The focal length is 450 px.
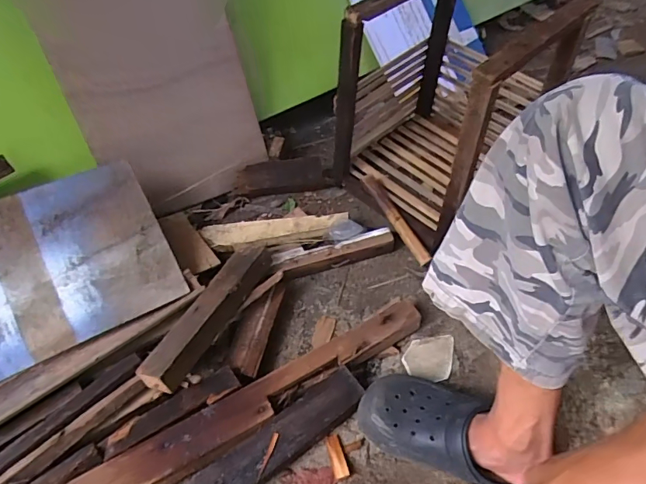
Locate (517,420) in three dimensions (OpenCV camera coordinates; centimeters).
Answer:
(23.1, 21.2, 52.6)

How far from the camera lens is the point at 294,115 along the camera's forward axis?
106.8cm

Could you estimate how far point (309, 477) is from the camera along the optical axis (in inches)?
24.87

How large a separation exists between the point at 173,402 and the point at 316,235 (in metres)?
0.376

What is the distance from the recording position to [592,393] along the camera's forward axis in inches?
27.00

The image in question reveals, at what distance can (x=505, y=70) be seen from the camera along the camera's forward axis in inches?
23.33

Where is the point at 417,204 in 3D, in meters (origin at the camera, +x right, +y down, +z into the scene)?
(0.188, -0.074, 0.899)

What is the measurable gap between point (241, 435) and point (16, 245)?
1.531ft

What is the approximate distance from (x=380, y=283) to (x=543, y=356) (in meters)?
0.394

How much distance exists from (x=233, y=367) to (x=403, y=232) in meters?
0.393

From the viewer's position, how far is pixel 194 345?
66.4cm

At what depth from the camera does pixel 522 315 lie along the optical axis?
1.468ft

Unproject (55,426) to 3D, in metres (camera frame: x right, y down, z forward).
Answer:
(-0.378, 0.261, 0.642)

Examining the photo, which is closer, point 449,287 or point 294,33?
point 449,287

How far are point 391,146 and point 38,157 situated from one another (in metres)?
0.708

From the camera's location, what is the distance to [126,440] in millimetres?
622

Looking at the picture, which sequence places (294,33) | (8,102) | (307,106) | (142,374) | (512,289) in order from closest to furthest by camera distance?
(512,289) < (142,374) < (8,102) < (307,106) < (294,33)

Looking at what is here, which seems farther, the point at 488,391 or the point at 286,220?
the point at 286,220

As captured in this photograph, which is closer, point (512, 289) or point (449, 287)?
point (512, 289)

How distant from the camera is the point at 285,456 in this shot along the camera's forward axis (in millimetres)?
623

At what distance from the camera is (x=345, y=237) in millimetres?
828

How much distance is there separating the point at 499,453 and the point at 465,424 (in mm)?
51

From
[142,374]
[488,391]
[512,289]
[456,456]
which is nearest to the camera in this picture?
[512,289]
